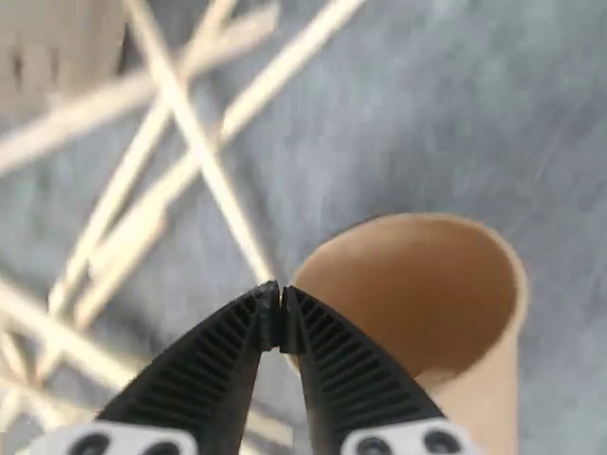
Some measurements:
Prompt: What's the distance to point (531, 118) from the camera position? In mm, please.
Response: 152 millimetres

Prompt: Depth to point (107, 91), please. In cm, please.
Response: 14.7 centimetres

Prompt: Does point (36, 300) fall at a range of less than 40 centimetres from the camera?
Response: yes

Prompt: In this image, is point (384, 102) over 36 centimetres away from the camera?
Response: no

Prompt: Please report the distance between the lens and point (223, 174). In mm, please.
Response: 157 millimetres

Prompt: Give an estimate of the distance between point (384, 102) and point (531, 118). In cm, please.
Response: 5.3 centimetres

